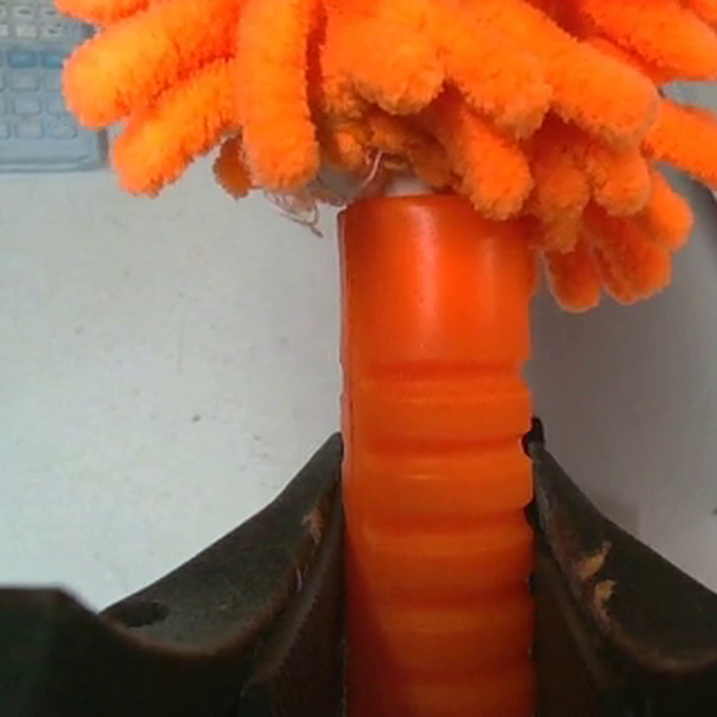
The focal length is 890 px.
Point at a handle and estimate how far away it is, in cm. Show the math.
Pixel: (437, 320)
Edges: (346, 538), (530, 536)
Span in pixels = sqrt((530 - 346)^2 + (538 - 536)^2) = 184 px
Physical span: about 2.2 cm
Distance from the camera = focal length * physical span / span in pixels = 890 * 2.2 / 184 = 10.6 cm
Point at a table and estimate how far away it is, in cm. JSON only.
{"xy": [75, 387], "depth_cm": 37.9}
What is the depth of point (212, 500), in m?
0.395
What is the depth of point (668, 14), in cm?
9.6
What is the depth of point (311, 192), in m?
0.102
